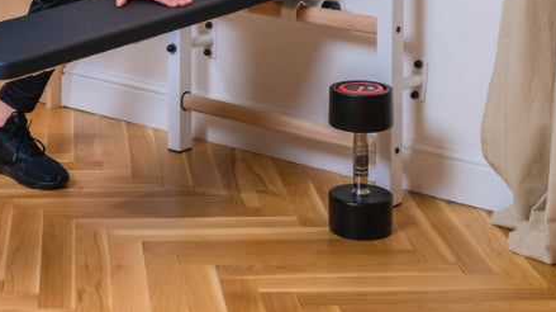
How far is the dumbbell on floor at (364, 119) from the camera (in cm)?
259.4
